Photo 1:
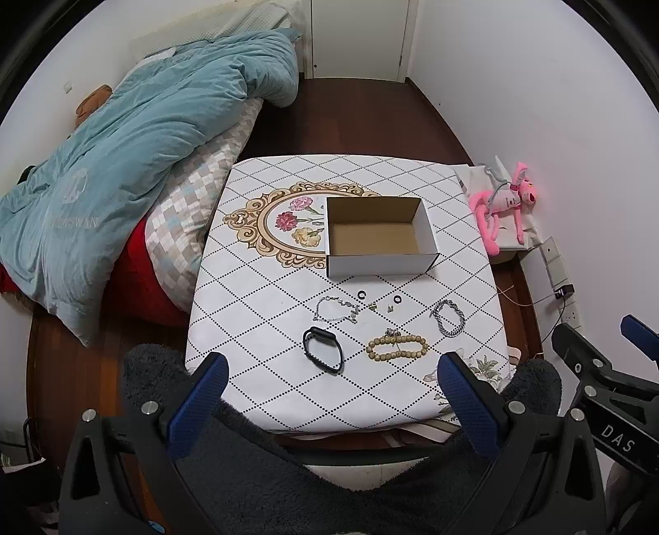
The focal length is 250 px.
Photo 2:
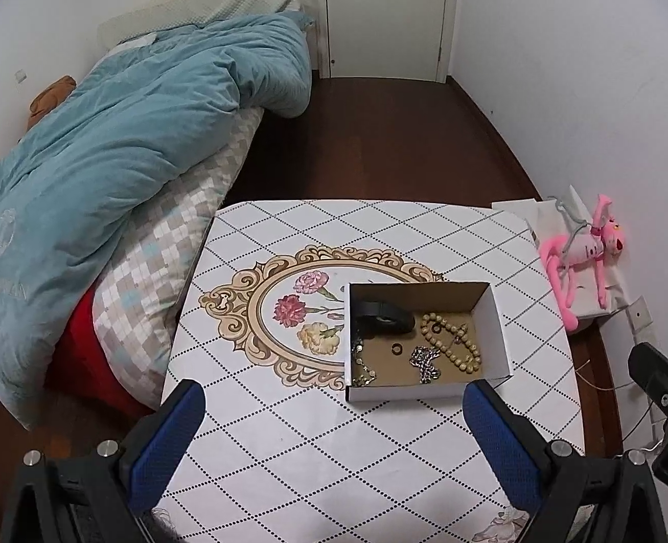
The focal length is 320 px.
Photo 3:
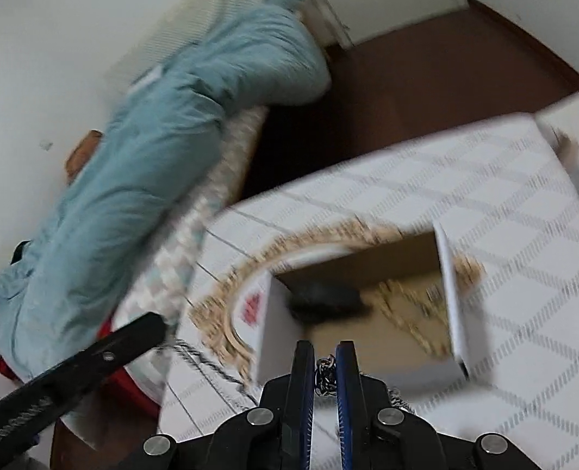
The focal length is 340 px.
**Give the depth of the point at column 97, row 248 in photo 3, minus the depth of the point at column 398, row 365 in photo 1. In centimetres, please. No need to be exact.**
17 cm.

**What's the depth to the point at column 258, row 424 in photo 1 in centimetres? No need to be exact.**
32 cm.

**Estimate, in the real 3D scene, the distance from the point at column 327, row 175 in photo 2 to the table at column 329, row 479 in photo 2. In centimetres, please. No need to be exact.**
116 cm.

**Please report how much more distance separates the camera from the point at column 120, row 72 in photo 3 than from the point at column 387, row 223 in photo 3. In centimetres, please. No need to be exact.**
171 cm.

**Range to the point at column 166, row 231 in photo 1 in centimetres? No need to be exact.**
42 cm.

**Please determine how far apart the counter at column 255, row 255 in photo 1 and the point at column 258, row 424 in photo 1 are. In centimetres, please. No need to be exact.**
29 cm.

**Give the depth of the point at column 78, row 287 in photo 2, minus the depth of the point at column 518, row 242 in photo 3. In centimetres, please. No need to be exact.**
7 cm.

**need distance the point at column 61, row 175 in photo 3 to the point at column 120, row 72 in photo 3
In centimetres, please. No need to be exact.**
88 cm.

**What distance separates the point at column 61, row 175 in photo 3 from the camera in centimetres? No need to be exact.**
188 cm.

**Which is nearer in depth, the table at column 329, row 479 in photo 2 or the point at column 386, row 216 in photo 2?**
The table at column 329, row 479 in photo 2.

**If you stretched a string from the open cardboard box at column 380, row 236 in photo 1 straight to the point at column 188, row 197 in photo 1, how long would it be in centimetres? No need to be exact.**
42 cm.

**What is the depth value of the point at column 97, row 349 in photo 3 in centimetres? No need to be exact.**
13 cm.

